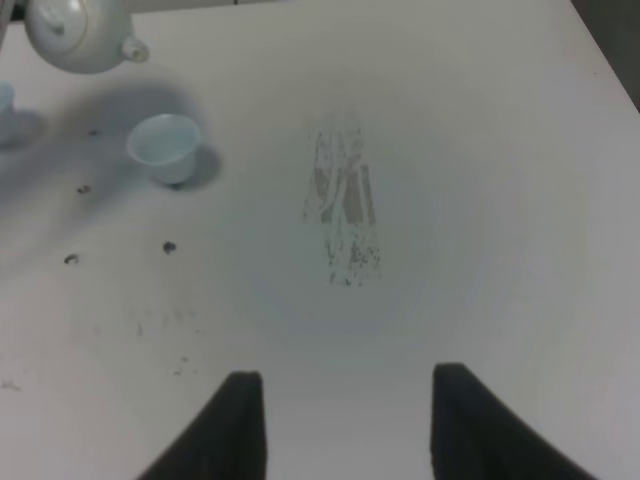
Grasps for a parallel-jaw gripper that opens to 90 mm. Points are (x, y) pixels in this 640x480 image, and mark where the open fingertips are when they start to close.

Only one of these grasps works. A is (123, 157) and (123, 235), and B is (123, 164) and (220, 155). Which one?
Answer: B

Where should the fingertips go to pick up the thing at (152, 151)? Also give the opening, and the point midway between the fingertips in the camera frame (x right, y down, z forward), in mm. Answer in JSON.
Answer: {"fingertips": [[122, 175], [217, 150]], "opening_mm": 80, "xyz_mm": [-127, -66, 510]}

